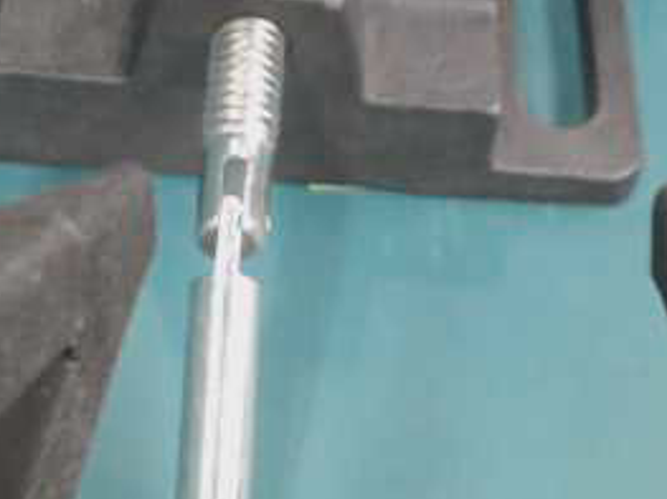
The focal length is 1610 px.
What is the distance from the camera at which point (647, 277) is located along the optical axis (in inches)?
12.90

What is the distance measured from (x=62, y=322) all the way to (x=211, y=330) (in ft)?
0.418

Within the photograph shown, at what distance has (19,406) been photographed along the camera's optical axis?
0.140 meters

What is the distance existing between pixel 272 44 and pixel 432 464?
3.23 inches

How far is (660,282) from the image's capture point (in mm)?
164

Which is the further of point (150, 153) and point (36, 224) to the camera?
point (150, 153)

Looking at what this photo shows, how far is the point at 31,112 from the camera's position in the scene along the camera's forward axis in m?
0.313

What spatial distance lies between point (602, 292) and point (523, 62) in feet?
0.204

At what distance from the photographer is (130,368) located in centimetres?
30.4

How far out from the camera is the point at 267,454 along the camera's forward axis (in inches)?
11.67

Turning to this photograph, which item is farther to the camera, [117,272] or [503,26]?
[503,26]

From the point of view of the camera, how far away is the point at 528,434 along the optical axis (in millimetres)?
304

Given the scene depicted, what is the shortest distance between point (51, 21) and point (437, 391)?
0.103 metres

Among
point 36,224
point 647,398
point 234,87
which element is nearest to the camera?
point 36,224

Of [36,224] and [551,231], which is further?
[551,231]

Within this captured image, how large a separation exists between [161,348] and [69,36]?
62mm

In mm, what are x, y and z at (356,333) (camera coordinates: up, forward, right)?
(-16, 313, 4)

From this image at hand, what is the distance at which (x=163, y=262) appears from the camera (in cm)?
31.8

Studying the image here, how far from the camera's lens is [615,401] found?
0.310m

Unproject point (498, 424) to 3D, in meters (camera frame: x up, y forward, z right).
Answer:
(-0.033, 0.305, 0.031)

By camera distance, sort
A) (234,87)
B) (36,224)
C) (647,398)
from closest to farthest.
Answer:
(36,224)
(234,87)
(647,398)

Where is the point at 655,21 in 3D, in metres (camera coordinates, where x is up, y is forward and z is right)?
(0.053, 0.371, 0.075)

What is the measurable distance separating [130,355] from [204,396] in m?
0.049
